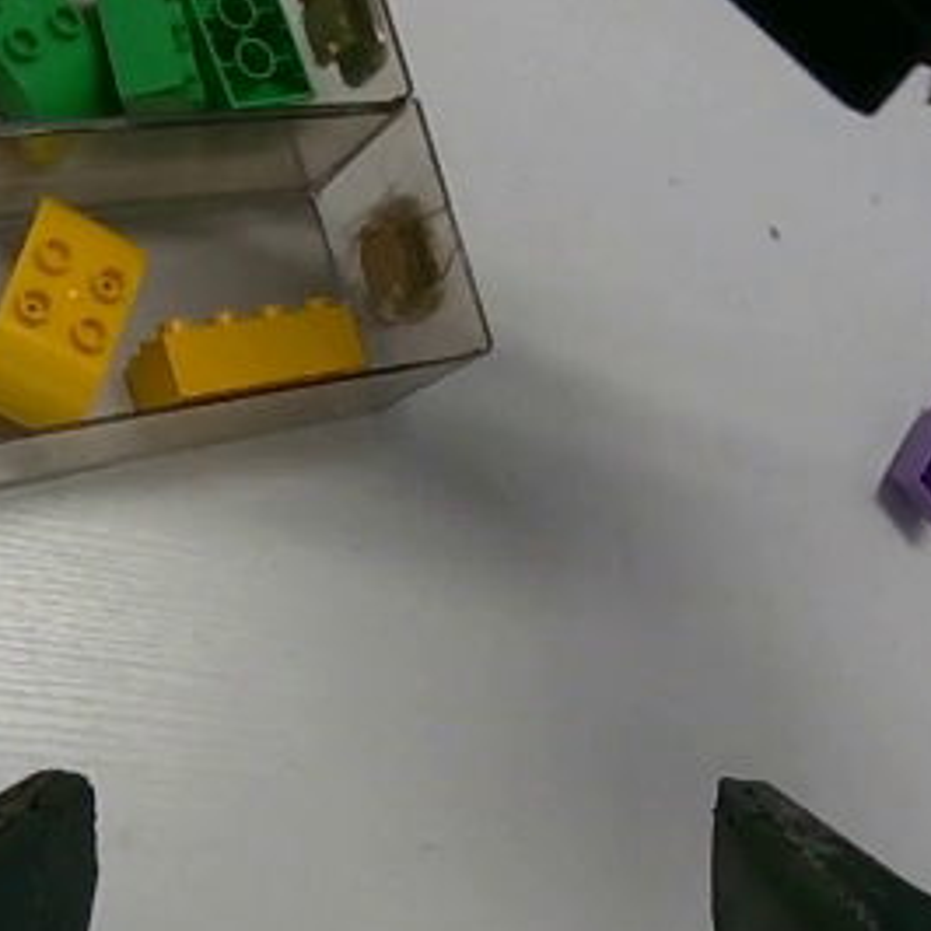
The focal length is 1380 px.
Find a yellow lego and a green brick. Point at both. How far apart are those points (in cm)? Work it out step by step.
Yellow lego: pixel (57, 327), depth ≈ 36.7 cm
Green brick: pixel (8, 26), depth ≈ 39.1 cm
Difference in the image plane ≈ 9.5 cm
Depth difference = 39.1 - 36.7 = 2.4 cm
Total distance = √(difference in the image plane² + depth difference²) = √(9.5² + 2.4²) = 9.8 cm
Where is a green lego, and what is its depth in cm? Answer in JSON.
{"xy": [229, 1], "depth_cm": 43.1}
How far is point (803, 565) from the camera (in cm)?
56.2
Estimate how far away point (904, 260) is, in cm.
62.6
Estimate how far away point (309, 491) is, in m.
0.448
